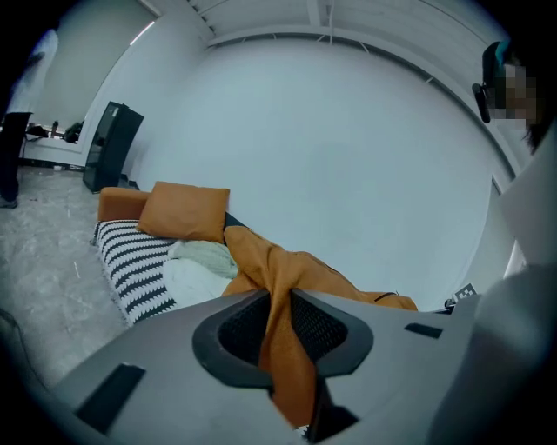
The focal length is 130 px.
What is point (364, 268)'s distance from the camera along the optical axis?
65.7 cm

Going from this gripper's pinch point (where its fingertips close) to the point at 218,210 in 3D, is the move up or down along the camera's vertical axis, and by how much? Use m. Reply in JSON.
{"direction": "up", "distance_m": 0.136}

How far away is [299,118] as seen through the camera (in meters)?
0.733

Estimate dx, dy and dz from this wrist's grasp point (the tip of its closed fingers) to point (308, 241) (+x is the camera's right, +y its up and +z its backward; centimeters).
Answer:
(16.9, -4.4, -63.3)

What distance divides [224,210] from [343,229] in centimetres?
72.8

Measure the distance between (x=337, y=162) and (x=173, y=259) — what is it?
3.331 feet

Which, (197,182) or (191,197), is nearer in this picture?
(191,197)

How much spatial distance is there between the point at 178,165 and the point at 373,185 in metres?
1.603

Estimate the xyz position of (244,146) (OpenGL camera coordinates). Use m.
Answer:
(-0.234, 0.557, -0.840)

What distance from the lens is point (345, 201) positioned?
2.234 feet

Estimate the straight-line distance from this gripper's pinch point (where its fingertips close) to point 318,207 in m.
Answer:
0.669

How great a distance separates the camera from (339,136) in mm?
672

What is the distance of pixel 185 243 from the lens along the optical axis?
63.1 cm

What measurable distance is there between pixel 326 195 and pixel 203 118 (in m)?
1.339

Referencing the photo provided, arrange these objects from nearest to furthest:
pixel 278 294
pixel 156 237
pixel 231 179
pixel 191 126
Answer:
1. pixel 278 294
2. pixel 156 237
3. pixel 231 179
4. pixel 191 126

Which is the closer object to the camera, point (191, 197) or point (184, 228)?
point (184, 228)

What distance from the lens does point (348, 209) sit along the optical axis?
0.678m

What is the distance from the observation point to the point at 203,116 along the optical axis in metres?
0.964

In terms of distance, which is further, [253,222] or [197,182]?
[197,182]

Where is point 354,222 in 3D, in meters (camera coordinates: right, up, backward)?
(0.427, 0.008, -0.671)

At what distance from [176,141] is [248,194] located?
117.3 cm

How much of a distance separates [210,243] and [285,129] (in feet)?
2.797

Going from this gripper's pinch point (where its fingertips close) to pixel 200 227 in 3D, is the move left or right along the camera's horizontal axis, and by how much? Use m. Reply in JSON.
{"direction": "left", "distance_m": 0.436}

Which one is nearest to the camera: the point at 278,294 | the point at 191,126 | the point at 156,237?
the point at 278,294

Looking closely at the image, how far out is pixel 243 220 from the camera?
2.791 ft

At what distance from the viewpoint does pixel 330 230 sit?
0.708m

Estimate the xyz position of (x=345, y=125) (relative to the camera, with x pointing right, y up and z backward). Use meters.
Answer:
(0.428, 0.624, -0.656)
